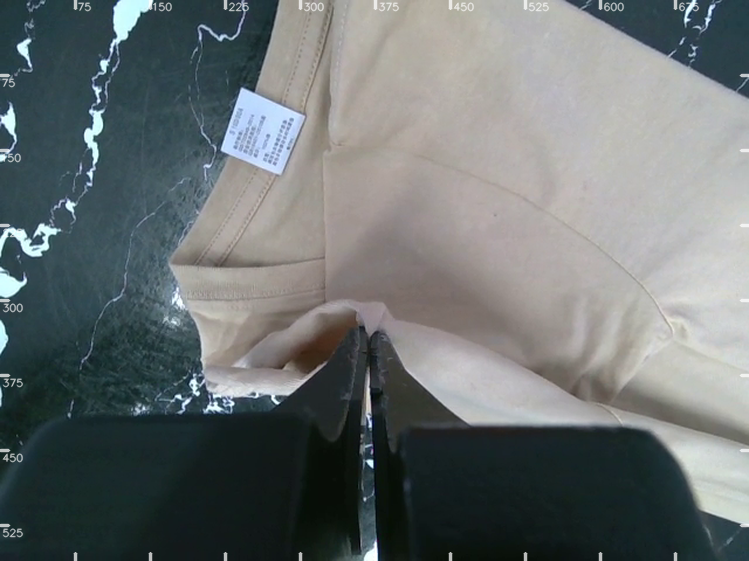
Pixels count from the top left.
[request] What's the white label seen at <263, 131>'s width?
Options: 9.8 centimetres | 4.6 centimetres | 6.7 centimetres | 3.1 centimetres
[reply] 3.1 centimetres
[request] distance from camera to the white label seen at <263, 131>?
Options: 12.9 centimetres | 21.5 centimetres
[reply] 21.5 centimetres
